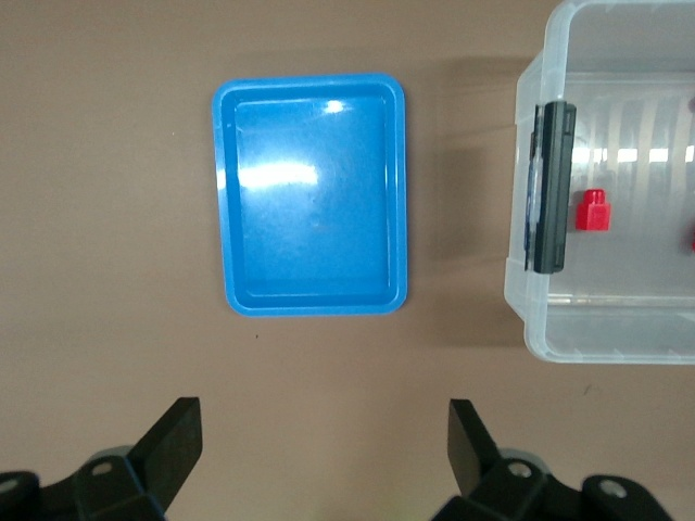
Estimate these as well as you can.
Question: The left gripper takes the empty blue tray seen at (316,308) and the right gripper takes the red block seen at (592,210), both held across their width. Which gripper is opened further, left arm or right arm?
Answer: left arm

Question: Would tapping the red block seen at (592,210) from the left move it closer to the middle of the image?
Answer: no

